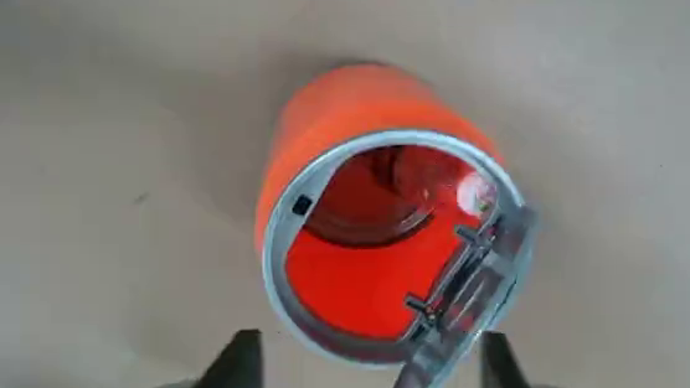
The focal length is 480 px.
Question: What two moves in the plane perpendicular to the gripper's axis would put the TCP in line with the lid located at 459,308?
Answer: 4 cm right, 3 cm down

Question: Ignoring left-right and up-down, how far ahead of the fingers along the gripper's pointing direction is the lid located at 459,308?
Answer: 13 cm

